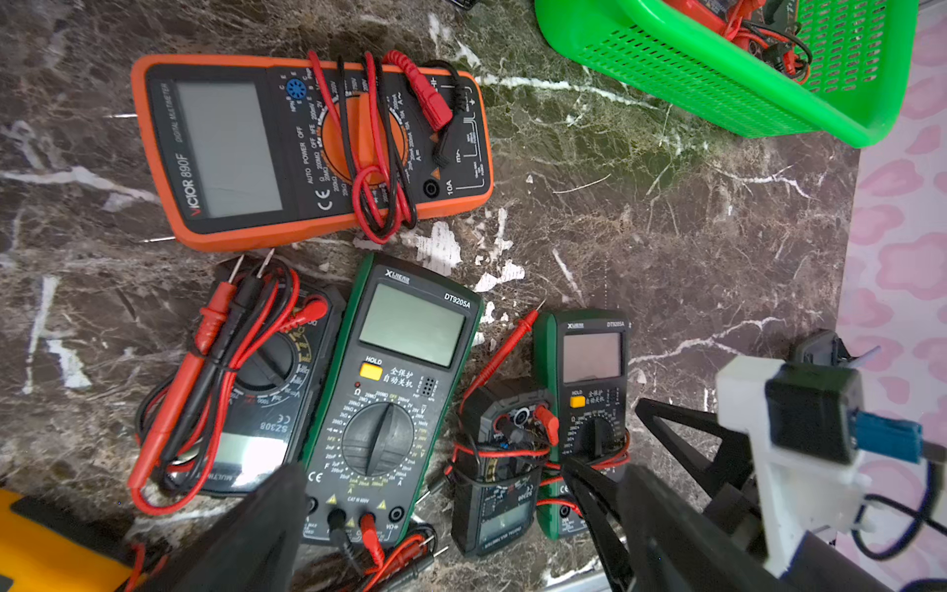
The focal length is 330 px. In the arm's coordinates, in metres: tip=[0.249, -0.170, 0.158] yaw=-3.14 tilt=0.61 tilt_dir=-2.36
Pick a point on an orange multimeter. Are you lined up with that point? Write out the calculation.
Orange multimeter: at (308, 148)
Going straight down, the gripper lands at: (377, 374)
Error right in the image ≈ -0.035 m
Error up in the image ≈ 0.115 m
Image right, in the arm's axes = (cos(yaw), sin(yaw)) = (cos(-3.14), sin(-3.14)) = (-1.000, -0.002)
Image up, in the arm's axes = (-sin(yaw), cos(yaw)) = (0.002, -1.000)
Move = error right × image right + error up × image up = -0.035 × (-1.000, -0.002) + 0.115 × (0.002, -1.000) = (0.035, -0.115) m
Goal = tip + move = (0.249, -0.170) + (0.035, -0.115) = (0.284, -0.285) m
Length of the move = √(0.035² + (-0.115)²) = 0.120 m
Lined up (within 0.02 m)? 0.120 ≥ 0.02, so no
